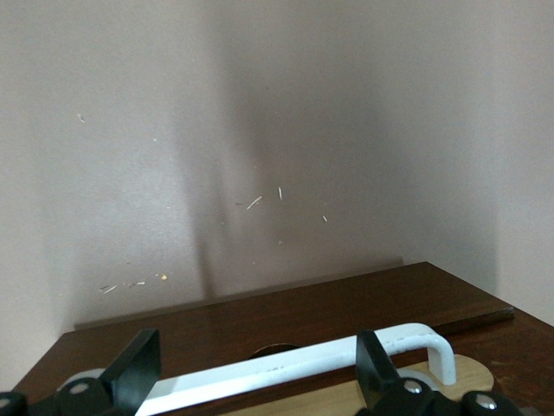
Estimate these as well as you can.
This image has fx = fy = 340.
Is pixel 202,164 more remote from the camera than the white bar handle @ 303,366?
Yes
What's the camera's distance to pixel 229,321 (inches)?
About 10.2 inches
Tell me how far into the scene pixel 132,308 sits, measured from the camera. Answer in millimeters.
About 287 millimeters
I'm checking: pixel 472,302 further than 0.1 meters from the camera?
Yes
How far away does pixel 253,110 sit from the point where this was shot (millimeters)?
About 280 millimeters
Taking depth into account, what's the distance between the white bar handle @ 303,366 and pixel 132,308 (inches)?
About 7.6 inches
